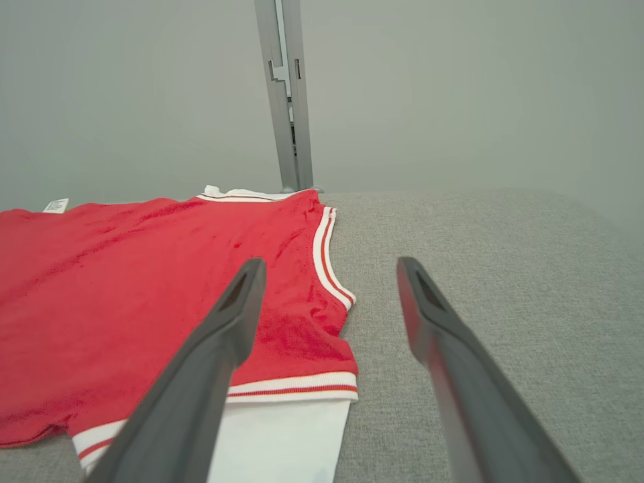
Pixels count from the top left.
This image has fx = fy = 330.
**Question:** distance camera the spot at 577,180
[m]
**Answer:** 0.688 m.

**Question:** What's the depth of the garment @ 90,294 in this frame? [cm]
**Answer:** 27.3 cm.

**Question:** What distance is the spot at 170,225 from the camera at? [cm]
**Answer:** 36.5 cm.

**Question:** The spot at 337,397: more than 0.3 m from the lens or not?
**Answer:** No.

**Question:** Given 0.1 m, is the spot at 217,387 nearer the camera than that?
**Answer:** Yes.

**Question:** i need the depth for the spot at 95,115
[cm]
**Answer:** 67.6 cm.

